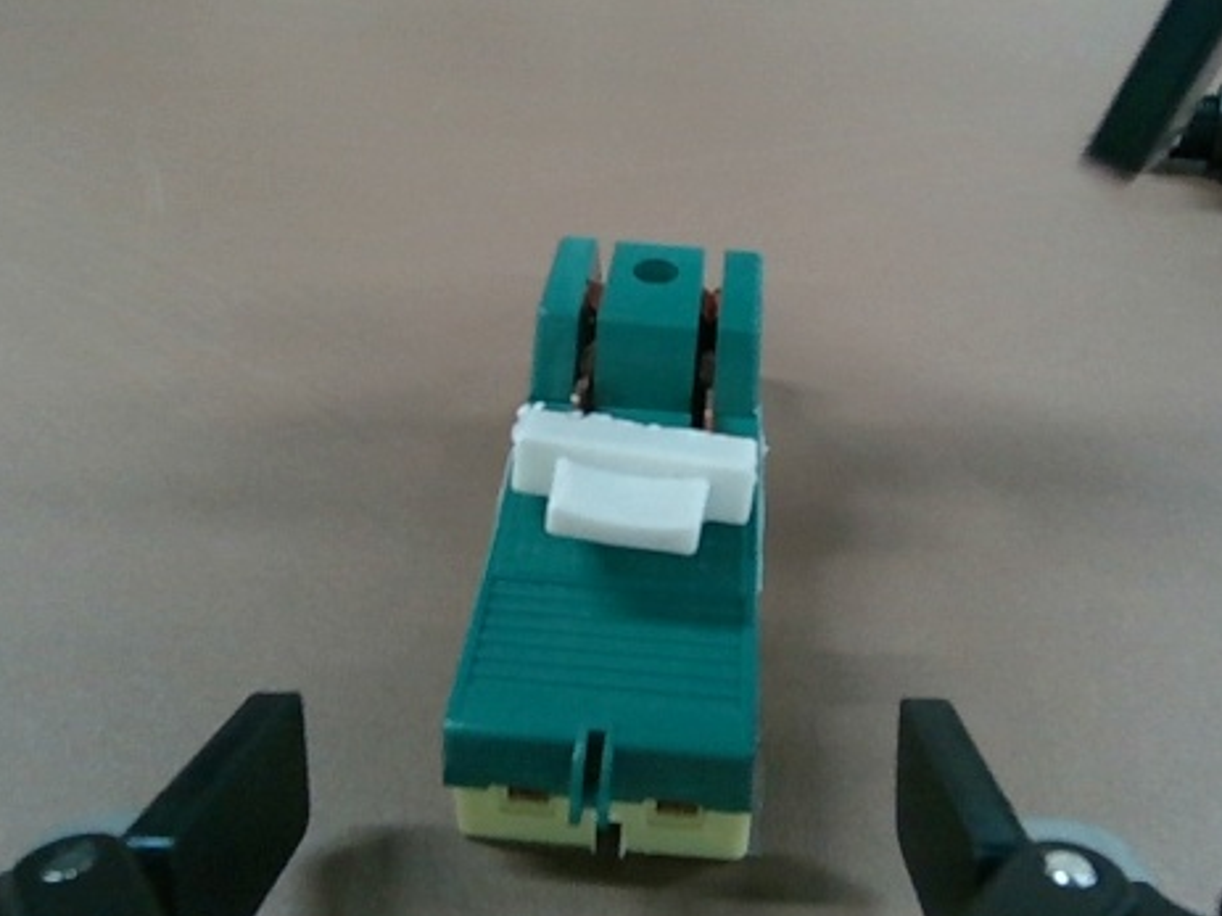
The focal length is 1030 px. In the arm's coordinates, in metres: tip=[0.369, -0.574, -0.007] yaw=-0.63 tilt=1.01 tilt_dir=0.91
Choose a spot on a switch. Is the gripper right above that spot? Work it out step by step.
Switch: at (613, 613)
Spot straight below the gripper: (601, 757)
Gap right in the picture ≈ 0.002 m
Gap up in the picture ≈ 0.007 m
Picture right, in the arm's axes = (cos(yaw), sin(yaw)) = (cos(-0.63), sin(-0.63)) = (0.808, -0.589)
Picture up, in the arm's axes = (-sin(yaw), cos(yaw)) = (0.589, 0.808)
Move = gap right · picture right + gap up · picture up = 0.002 · (0.808, -0.589) + 0.007 · (0.589, 0.808) = (0.006, 0.004) m
Goal = tip + move = (0.369, -0.574) + (0.006, 0.004) = (0.375, -0.570) m
Distance to move = √(0.006² + 0.004²) = 0.007 m
Lined up (within 0.02 m)? 0.007 < 0.02, so yes
